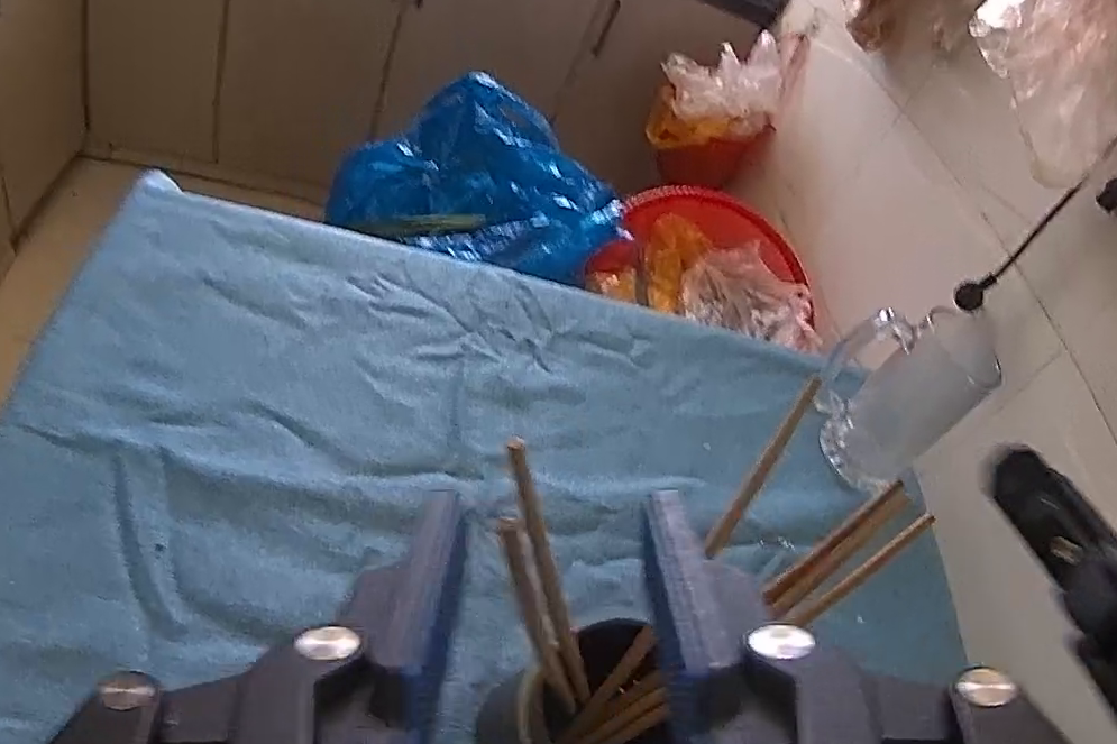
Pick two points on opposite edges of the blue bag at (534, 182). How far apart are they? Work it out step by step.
True size ≈ 29.2 cm
Edge pixels: (377, 141), (621, 206)
Size in the image = sqrt((621 - 377)^2 + (206 - 141)^2) = 253 px
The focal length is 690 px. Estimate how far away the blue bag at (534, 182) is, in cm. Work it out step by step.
Distance = focal length * true size / size in the image = 690 * 29.2 / 253 = 79.6 cm
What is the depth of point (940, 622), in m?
0.464
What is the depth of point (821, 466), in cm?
53.5
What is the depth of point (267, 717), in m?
0.061
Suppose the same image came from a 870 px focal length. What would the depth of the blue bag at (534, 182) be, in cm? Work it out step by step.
Distance = focal length * true size / size in the image = 870 * 29.2 / 253 = 100.4 cm
